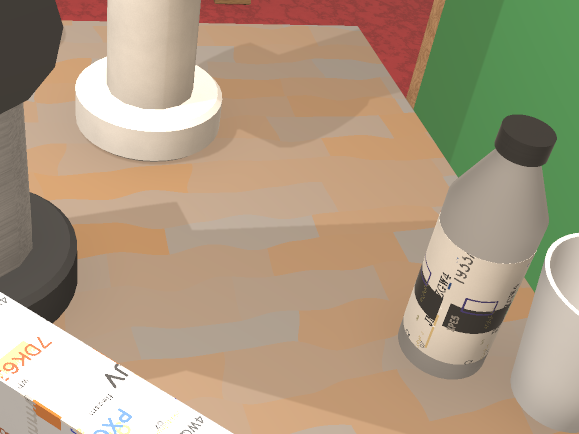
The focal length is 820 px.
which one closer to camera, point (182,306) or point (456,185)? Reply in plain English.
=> The nearer one is point (456,185).
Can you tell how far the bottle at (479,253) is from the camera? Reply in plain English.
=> I'd estimate 17.6 inches.
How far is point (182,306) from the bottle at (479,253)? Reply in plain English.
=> 7.7 inches
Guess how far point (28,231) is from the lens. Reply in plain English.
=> I'd estimate 19.1 inches.
